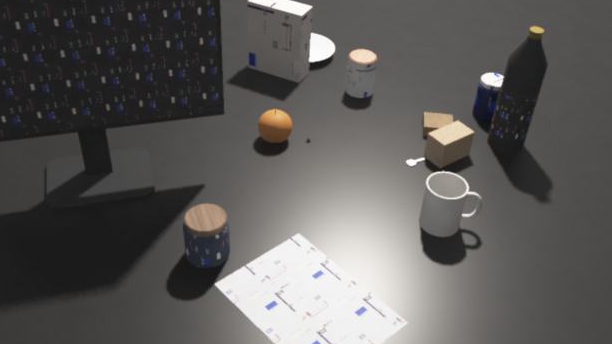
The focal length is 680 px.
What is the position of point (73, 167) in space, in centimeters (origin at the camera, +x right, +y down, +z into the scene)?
(-50.9, -1.0, 150.9)

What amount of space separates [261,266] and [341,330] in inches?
8.24

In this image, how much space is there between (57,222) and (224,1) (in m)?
1.067

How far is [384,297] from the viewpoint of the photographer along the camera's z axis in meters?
1.272

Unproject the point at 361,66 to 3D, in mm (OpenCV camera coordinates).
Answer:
(142, -269, 1726)

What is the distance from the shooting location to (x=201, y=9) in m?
1.310

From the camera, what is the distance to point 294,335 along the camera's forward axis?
119.7 centimetres

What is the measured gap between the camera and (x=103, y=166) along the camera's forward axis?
1.487m

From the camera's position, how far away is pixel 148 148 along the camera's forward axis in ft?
5.212

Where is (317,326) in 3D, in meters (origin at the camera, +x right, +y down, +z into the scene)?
(0.021, 0.274, 1.214)

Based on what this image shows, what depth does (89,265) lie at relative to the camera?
130.4 cm

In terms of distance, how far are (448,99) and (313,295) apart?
778mm

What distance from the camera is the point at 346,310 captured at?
124.4cm

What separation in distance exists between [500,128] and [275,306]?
28.23 inches

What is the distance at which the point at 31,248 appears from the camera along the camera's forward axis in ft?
4.370

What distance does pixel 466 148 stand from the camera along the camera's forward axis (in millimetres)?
1599
